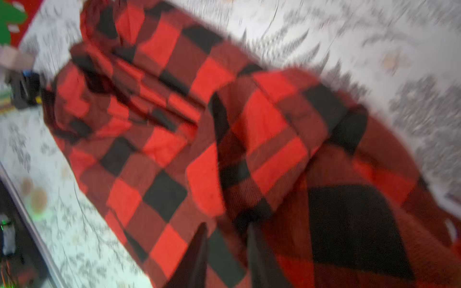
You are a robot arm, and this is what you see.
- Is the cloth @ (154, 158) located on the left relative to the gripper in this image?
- Yes.
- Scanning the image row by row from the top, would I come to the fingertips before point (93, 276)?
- Yes.
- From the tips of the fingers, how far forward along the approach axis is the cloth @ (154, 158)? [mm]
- 79 mm.
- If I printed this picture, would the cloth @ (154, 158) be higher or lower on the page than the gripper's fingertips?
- Higher.
